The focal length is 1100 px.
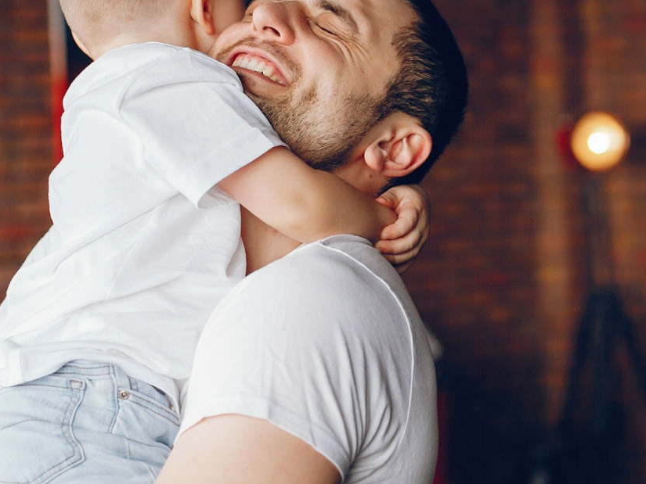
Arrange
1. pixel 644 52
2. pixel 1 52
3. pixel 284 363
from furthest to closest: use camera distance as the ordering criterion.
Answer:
pixel 644 52 → pixel 1 52 → pixel 284 363

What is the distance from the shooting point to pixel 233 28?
1.32 metres

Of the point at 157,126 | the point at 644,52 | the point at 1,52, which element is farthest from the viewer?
the point at 644,52

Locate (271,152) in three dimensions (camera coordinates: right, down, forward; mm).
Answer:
(-57, -99, 1205)

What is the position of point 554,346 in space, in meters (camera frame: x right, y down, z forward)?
(1.01, 0.46, 4.79)

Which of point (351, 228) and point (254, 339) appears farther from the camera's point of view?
point (351, 228)

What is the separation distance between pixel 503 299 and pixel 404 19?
11.4ft

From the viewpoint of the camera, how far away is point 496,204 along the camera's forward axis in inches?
185

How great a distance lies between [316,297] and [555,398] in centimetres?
397

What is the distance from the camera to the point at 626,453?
15.4 feet

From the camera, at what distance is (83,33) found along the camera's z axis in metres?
1.43

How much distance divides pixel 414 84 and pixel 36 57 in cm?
249

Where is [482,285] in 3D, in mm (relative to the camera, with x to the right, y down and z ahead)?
(676, 182, 4644)

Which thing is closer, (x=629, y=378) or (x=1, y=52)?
(x=1, y=52)

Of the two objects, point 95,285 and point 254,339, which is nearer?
point 254,339

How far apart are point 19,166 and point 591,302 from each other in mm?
2255

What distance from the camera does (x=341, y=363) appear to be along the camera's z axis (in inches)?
38.8

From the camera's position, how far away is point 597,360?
4308 mm

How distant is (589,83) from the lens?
4.79 metres

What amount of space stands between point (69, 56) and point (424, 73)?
248 centimetres

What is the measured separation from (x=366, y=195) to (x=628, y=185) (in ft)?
11.5

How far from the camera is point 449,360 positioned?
4.56 metres

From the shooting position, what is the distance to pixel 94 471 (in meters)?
1.14
